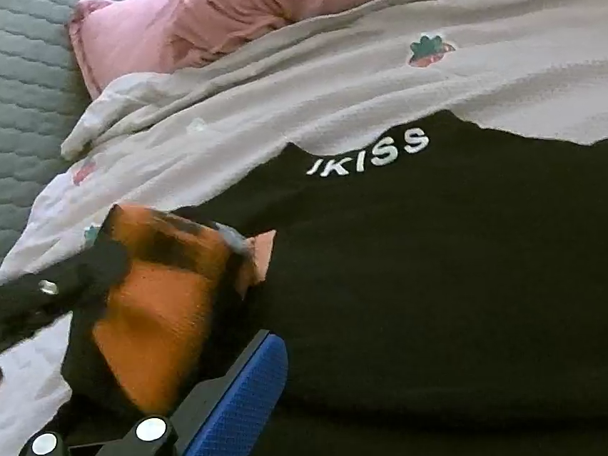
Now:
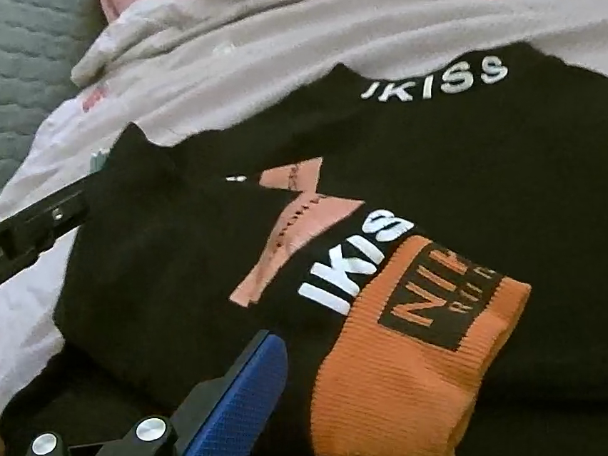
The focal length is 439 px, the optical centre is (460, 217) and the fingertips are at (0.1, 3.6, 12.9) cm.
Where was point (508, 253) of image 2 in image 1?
[438, 303]
